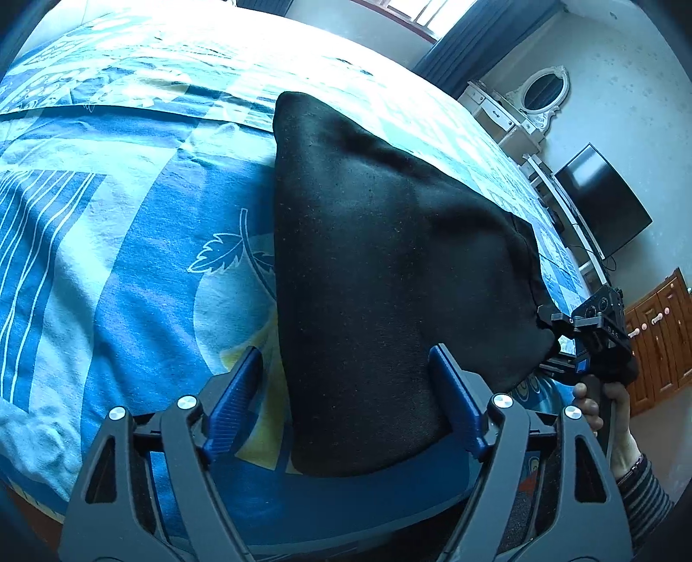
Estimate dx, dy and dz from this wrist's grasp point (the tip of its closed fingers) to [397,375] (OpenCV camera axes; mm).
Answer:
(19, 1, -39)

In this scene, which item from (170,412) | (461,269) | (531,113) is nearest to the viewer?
(170,412)

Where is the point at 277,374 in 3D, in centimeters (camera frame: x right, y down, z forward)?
(-3.3, 4.6, 11.8)

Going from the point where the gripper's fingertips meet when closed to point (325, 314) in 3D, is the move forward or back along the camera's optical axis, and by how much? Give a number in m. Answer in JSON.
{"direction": "back", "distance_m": 0.038}

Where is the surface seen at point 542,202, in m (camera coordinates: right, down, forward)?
(1.565, -0.610, 1.637)

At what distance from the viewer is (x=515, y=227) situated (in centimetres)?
25.9

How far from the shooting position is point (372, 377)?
0.087 metres

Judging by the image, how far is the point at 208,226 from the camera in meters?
0.140

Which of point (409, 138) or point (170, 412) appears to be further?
point (409, 138)

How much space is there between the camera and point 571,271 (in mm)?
643

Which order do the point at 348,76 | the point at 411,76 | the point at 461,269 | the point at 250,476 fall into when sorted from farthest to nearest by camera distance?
the point at 411,76, the point at 348,76, the point at 461,269, the point at 250,476

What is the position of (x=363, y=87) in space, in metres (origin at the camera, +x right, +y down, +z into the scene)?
(0.036, -0.402, 0.455)

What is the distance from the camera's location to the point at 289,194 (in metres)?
0.119

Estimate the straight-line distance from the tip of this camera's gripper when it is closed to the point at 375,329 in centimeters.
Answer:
3.8

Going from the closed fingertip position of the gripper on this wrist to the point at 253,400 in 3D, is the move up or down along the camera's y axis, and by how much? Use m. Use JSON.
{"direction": "down", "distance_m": 0.020}

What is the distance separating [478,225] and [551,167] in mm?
2628

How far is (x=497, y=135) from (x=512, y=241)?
2.587 m

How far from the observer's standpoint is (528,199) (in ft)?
2.394

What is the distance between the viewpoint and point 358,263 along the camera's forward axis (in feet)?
0.357

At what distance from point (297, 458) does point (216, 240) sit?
0.120 meters

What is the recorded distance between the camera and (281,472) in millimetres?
93

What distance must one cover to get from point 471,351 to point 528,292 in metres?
0.139

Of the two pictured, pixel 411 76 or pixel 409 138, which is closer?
pixel 409 138

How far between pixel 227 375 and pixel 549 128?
312.9 centimetres

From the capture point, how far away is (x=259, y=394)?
0.358 ft

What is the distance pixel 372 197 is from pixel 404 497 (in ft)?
0.564
